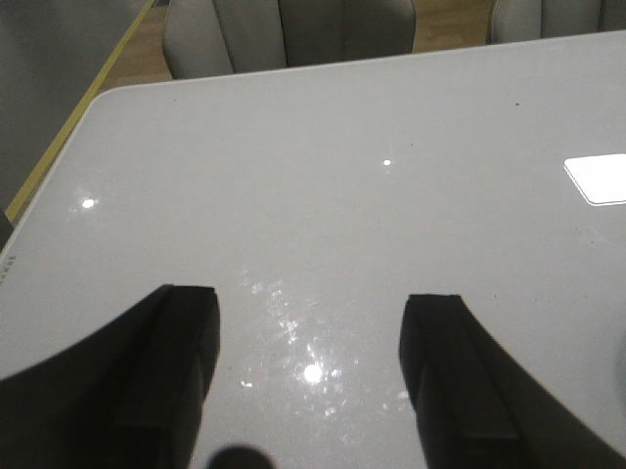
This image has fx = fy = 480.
Tell me the distance from the viewpoint to the surface at <523, 310>.
A) 410 mm B) 214 mm
Answer:
A)
What's the depth to the surface at <341, 277>?
A) 286 mm B) 457 mm C) 112 mm D) 179 mm
Answer:
B)
From where this photo was taken, how far away is the surface at <140, 390>?
A) 79 mm B) 55 mm
Answer:
A)
What's the camera's distance to the surface at <191, 238>?
A) 367 mm B) 518 mm C) 732 mm
Answer:
B)
Determine the distance from the surface at <68, 231> to the surface at <201, 205>.
A) 249 mm B) 90 mm C) 149 mm D) 54 mm
Answer:
C)
